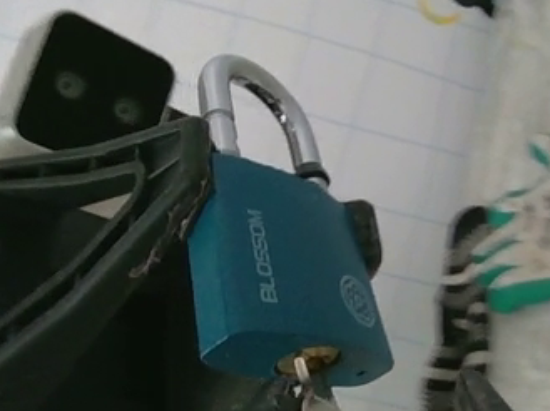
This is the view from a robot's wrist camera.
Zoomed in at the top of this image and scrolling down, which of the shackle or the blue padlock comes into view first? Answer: the shackle
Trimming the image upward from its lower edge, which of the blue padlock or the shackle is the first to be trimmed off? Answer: the blue padlock
